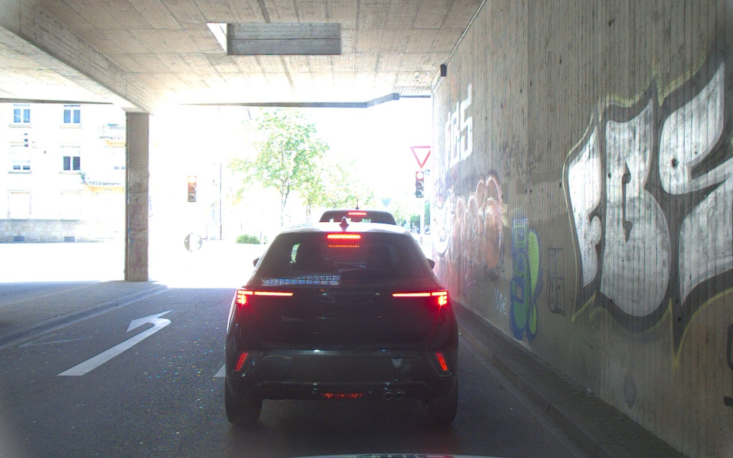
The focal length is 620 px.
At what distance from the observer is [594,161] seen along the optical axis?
220 inches

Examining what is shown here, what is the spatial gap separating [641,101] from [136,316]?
8.42 m

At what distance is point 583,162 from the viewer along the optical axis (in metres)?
5.83

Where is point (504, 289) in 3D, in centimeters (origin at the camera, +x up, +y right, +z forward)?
(-87, 187, 870)

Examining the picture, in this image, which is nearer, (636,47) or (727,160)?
(727,160)

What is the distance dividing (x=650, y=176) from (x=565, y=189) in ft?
5.90

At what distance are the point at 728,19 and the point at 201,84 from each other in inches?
516

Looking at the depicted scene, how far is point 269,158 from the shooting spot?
53.8 metres

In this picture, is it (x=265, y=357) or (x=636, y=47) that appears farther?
(x=636, y=47)

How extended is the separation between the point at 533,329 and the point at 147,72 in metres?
10.4

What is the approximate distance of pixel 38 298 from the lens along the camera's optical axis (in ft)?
38.6

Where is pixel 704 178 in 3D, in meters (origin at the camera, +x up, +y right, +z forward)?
(0.28, 2.06, 3.83)

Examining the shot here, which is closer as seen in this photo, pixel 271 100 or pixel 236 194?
pixel 271 100

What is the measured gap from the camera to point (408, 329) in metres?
4.32

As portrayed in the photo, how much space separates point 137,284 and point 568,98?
11553 mm

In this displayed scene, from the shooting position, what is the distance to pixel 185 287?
15.2 m

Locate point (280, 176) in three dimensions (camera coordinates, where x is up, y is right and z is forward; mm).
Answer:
(4332, -8682, 58050)

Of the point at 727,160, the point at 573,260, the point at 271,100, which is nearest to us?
the point at 727,160

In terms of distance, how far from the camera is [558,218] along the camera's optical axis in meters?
6.53

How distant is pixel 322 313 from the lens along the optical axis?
4.27 m

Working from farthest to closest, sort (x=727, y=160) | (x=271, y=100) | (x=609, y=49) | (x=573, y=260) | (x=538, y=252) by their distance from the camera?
(x=271, y=100) → (x=538, y=252) → (x=573, y=260) → (x=609, y=49) → (x=727, y=160)

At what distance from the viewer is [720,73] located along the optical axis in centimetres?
368

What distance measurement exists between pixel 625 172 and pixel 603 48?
3.73ft
